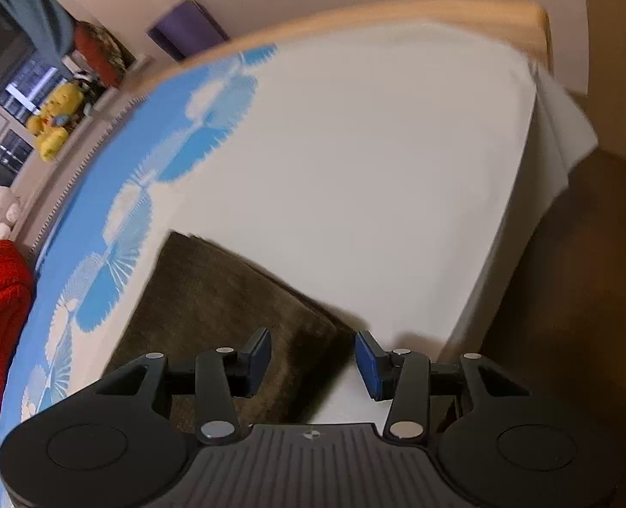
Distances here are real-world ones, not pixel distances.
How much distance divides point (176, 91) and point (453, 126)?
75.6 cm

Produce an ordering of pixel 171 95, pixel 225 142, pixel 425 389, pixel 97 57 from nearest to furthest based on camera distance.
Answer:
pixel 425 389
pixel 225 142
pixel 171 95
pixel 97 57

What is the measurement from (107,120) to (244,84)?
1037 millimetres

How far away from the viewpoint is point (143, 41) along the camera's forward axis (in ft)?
3.37

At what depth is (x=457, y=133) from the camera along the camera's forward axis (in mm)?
252

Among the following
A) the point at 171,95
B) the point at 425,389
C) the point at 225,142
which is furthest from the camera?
the point at 171,95

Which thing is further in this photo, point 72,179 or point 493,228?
point 72,179

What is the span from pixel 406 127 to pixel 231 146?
0.24 meters

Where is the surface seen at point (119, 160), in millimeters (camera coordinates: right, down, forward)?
(-543, -266, 761)

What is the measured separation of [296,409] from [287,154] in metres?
0.26

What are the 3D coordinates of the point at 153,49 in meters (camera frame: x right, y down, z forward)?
(-0.699, -0.902, 1.073)

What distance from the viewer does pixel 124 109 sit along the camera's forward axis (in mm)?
1149

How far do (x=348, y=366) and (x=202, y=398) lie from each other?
15.4cm

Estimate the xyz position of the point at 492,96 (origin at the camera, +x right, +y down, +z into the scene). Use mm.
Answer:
(175, -155, 252)

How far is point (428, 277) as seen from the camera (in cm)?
21.2

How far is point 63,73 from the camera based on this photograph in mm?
1171

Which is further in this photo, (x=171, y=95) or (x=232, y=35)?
(x=232, y=35)

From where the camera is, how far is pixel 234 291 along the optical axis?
0.26 m

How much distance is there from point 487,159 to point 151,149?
65.5 centimetres

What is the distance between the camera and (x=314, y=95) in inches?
14.77

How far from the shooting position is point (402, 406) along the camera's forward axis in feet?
0.21

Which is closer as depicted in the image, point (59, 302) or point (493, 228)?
point (493, 228)

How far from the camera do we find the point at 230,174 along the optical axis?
0.39 m
